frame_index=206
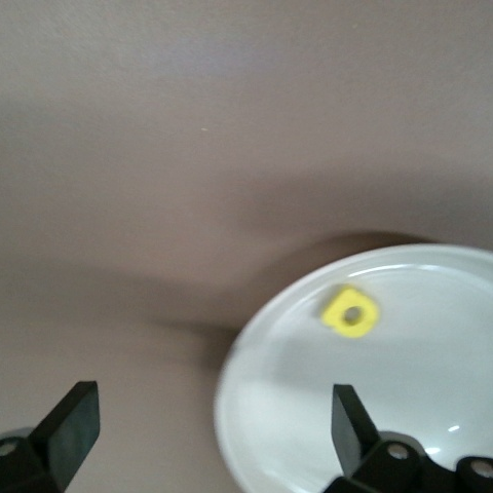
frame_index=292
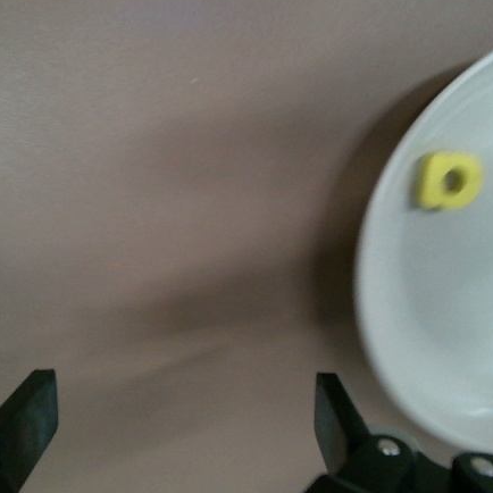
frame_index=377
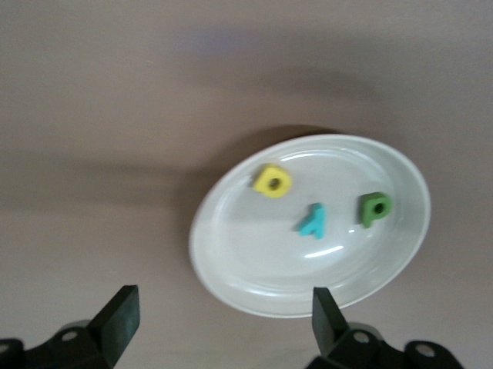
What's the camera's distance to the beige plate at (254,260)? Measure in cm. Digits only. 28.0
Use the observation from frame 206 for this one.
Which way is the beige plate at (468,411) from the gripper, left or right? right
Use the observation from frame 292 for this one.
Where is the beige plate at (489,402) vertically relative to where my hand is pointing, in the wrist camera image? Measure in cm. 3.6 down
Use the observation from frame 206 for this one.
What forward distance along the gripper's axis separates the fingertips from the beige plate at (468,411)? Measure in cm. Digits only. 5.6
